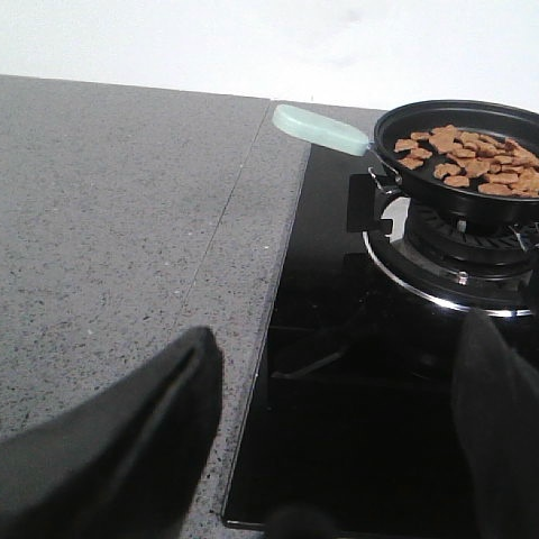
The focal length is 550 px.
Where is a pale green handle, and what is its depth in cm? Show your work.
Location: (309, 126)
Endpoints: (273, 114), (367, 145)
Apparent span = √((367 - 273)² + (145 - 114)²) = 99 px
Real span ≈ 6.2 cm
Distance from the camera = focal length · real span / apparent span = 550 · 6.2 / 99 = 34.4 cm
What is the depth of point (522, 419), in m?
0.09
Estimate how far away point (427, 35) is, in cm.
61.5
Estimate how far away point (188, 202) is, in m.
0.47
